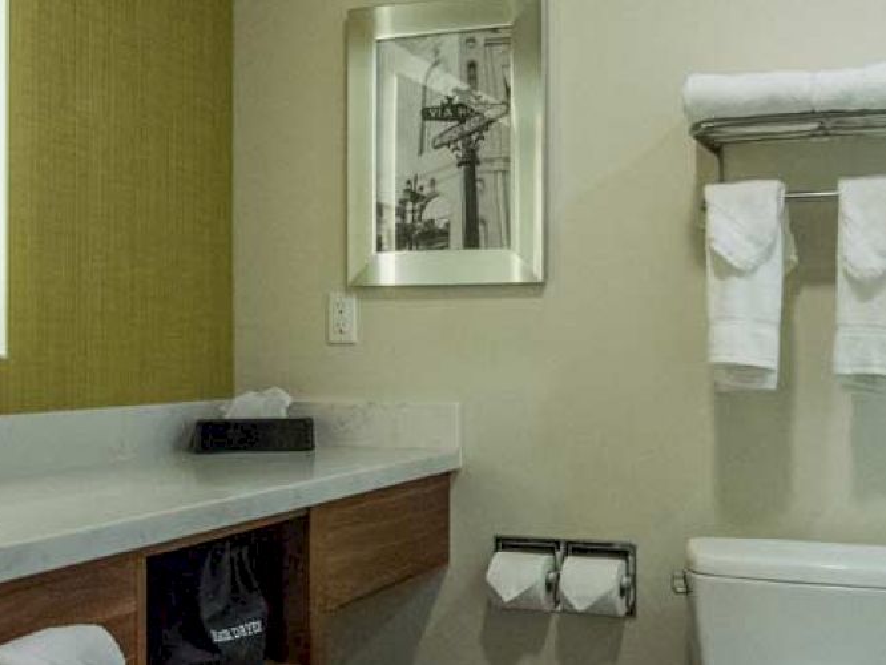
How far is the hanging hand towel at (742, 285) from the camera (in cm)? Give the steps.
Endpoints: (746, 180), (751, 390)
Physical size ≈ 32.7 cm
Size in the image = sqrt((751 - 746)^2 + (390 - 180)^2) = 210 px
Focal length ≈ 1270 px
Distance from the camera = focal length * physical size / size in the image = 1270 * 32.7 / 210 = 197.8 cm
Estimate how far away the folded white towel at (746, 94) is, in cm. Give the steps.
Endpoints: (682, 96), (809, 92)
Physical size ≈ 19.4 cm
Size in the image = sqrt((809 - 682)^2 + (96 - 92)^2) = 127 px
Distance from the camera = focal length * physical size / size in the image = 1270 * 19.4 / 127 = 194.0 cm
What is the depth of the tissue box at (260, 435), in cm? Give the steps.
Endpoints: (190, 435), (315, 435)
Physical size ≈ 22.2 cm
Size in the image = 315 - 190 = 125 px
Distance from the camera = focal length * physical size / size in the image = 1270 * 22.2 / 125 = 225.6 cm
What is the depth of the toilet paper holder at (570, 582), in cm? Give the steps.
Endpoints: (484, 571), (637, 583)
Physical size ≈ 27.0 cm
Size in the image = sqrt((637 - 484)^2 + (583 - 571)^2) = 153 px
Distance from the camera = focal length * physical size / size in the image = 1270 * 27.0 / 153 = 224.1 cm
